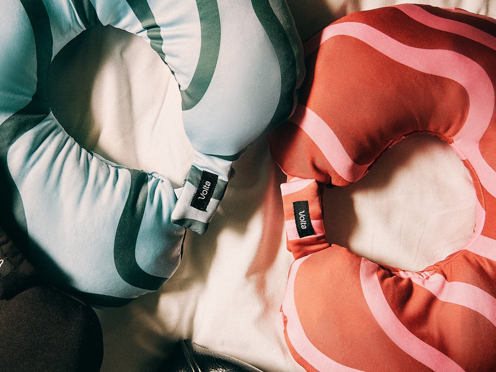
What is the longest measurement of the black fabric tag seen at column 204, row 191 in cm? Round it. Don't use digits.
three centimetres

